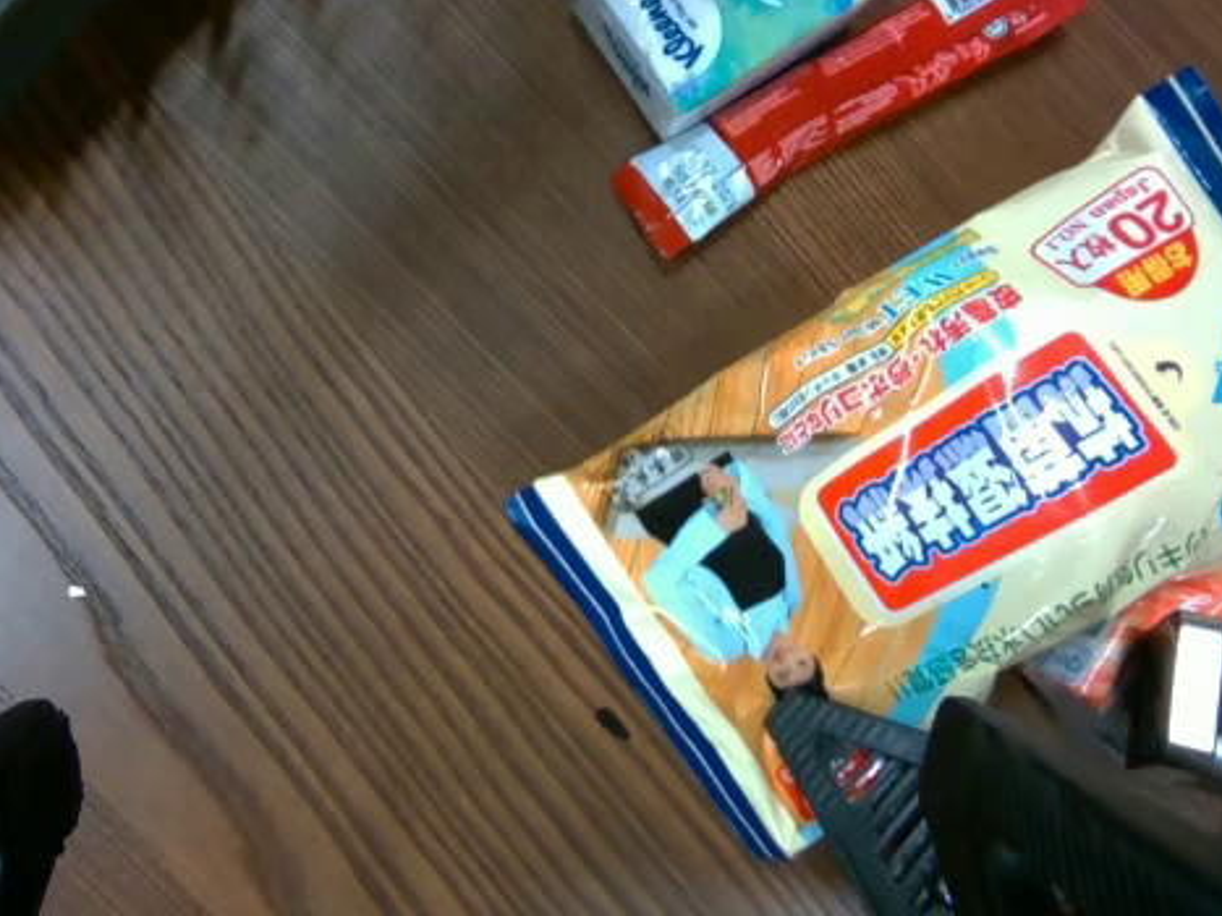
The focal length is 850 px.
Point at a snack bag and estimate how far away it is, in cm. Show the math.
Location: (1027, 440)
Endpoints: (854, 288), (1073, 633)
Size in pixels = sqrt((1073 - 854)**2 + (633 - 288)**2) = 409 px
Actual size ~ 11.5 cm
Depth = focal length * actual size / size in pixels = 850 * 11.5 / 409 = 23.9 cm
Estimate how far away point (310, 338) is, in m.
0.260
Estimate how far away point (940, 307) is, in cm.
23.4
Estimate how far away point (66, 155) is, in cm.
25.7
